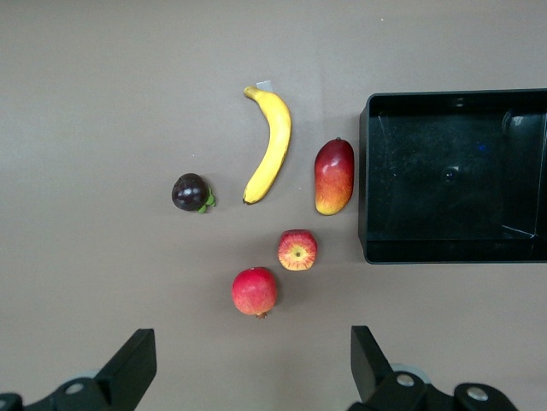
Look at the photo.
<question>Would a small leftward step of the gripper, as seen by the wrist camera, shrink its side-to-side gap to the fruit group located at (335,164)?</question>
<answer>No.</answer>
<question>Would at least one of these be false in the camera view: 'the fruit group is right of the gripper', 'the gripper is left of the fruit group'?</question>
<answer>No.</answer>
